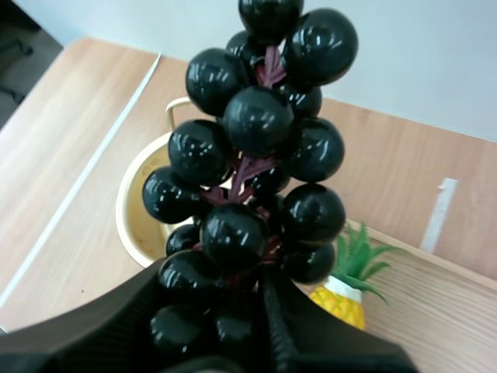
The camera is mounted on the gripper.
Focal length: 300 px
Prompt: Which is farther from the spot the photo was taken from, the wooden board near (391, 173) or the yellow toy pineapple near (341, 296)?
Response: wooden board

